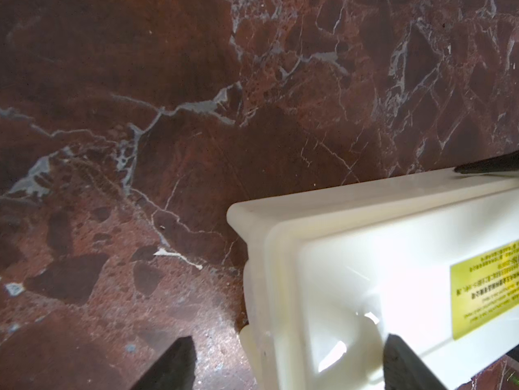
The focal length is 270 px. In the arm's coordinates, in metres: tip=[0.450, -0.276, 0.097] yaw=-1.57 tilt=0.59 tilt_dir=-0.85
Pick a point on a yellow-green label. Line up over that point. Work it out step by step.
Yellow-green label: at (501, 277)
Spot straight below the gripper: (287, 350)
Error right in the picture: about 0.103 m
Error up in the picture: about 0.012 m
Picture right, in the arm's axes = (cos(yaw), sin(yaw)) = (cos(-1.57), sin(-1.57)) = (0.001, -1.000)
Picture up, in the arm's axes = (-sin(yaw), cos(yaw)) = (1.000, 0.001)
Move = error right * picture right + error up * picture up = 0.103 * (0.001, -1.000) + 0.012 * (1.000, 0.001) = (0.012, -0.103) m
New position = tip + move = (0.450, -0.276) + (0.012, -0.103) = (0.462, -0.379) m
Distance to move = sqrt(0.012^2 + (-0.103)^2) = 0.104 m
Lined up to begin with (within 0.02 m)? 0.104 >= 0.02, so no
